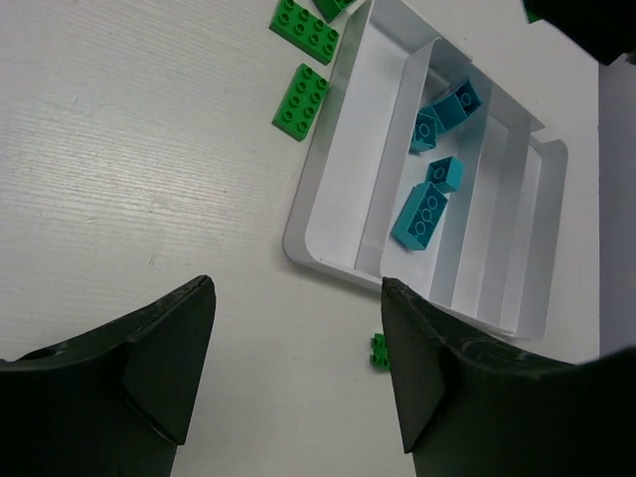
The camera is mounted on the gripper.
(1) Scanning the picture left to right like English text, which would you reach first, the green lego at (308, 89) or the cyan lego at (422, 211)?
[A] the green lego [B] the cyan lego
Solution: [A]
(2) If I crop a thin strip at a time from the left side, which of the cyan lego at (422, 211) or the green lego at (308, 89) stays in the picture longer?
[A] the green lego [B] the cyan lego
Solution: [B]
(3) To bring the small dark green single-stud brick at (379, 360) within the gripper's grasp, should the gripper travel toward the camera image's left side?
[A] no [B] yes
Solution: [A]
